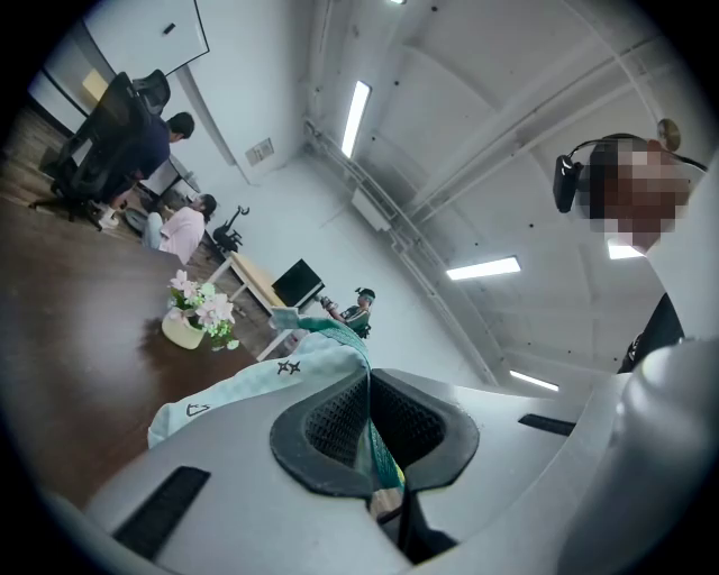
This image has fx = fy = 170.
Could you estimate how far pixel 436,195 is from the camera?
Maybe 2614 mm.
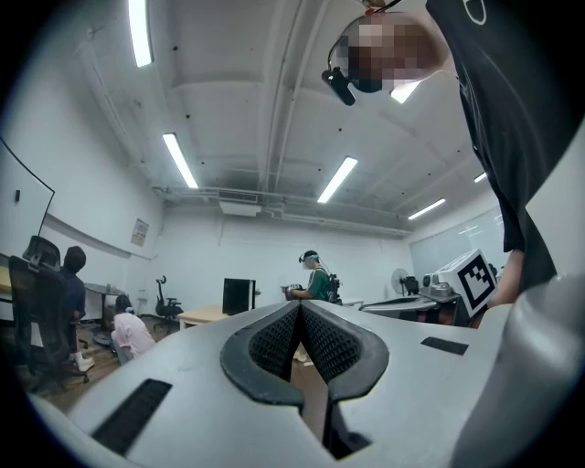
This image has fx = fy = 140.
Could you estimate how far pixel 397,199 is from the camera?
Maybe 4113 mm.
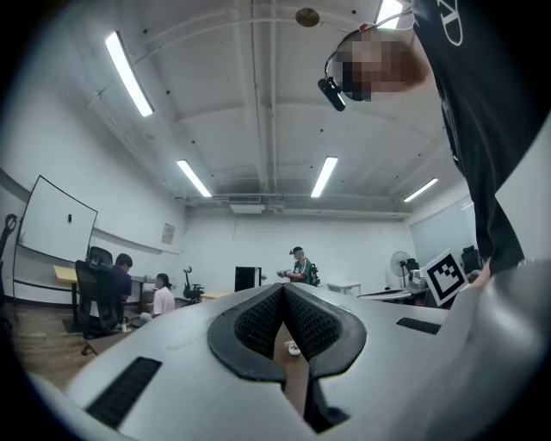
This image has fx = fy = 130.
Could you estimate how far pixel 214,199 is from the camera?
Maybe 3651 mm.
